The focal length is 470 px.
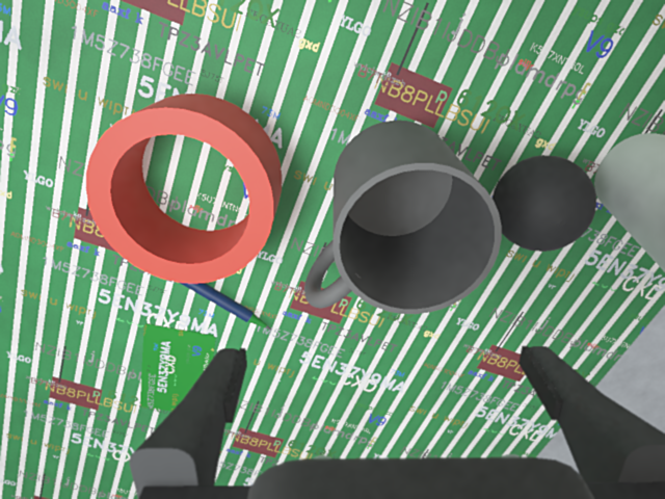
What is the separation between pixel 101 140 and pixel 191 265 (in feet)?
0.270

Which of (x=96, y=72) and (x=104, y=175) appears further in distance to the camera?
(x=96, y=72)

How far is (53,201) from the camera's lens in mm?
308

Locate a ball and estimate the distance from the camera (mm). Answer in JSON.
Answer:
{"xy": [544, 203], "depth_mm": 251}

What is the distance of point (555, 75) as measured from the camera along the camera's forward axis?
27.2 cm

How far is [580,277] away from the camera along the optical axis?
1.092 feet

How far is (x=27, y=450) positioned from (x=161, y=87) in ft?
1.149

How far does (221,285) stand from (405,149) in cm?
17.7

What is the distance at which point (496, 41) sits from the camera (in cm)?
26.4

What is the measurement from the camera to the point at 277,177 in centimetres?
28.1

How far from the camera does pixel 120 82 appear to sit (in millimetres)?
275

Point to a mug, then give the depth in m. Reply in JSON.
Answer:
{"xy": [405, 224], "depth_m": 0.310}

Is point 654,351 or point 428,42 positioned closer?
point 428,42

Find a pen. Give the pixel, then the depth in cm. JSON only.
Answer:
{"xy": [225, 303], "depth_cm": 33.3}

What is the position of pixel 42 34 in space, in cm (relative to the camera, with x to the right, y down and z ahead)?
(-16.4, -12.1, 26.3)

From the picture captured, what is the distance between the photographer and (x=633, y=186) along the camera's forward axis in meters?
0.254

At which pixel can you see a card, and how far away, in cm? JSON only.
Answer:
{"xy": [171, 364], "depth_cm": 36.9}

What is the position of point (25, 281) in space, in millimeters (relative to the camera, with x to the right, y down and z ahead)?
(-221, 23, 336)

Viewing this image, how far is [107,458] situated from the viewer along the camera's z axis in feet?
1.373

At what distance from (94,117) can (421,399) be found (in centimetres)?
31.6

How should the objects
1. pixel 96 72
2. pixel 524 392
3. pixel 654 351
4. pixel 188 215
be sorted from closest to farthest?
pixel 96 72 → pixel 188 215 → pixel 524 392 → pixel 654 351
